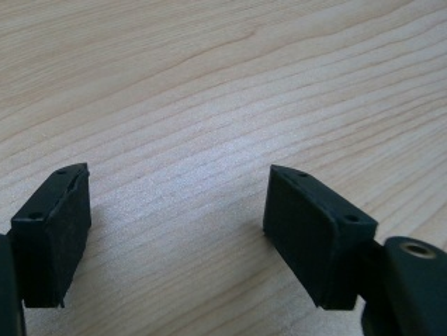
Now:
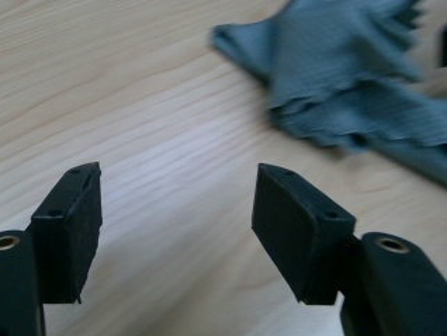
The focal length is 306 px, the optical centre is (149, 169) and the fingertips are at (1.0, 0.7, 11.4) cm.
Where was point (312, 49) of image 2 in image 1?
out of view
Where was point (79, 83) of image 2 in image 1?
[218, 42]
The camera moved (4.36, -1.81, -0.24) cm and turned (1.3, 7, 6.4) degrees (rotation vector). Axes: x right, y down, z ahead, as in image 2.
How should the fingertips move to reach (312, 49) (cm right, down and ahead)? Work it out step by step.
In image 1: out of view, so can't triangulate
Estimated depth ≈ 15.4 cm
Right of the camera = (x - centre x) × depth / focal length = (312 - 149) × 15.4 / 306 = 8.2 cm
Down from the camera = (y - centre y) × depth / focal length = (49 - 169) × 15.4 / 306 = -6.0 cm
From the fingertips = (right, down, depth) - fingertips = (8.2, -6.0, 15.4) - (1.0, 0.7, 11.4) = (7.2, -6.7, 4.0) cm
Is that point where the fingertips would close? no
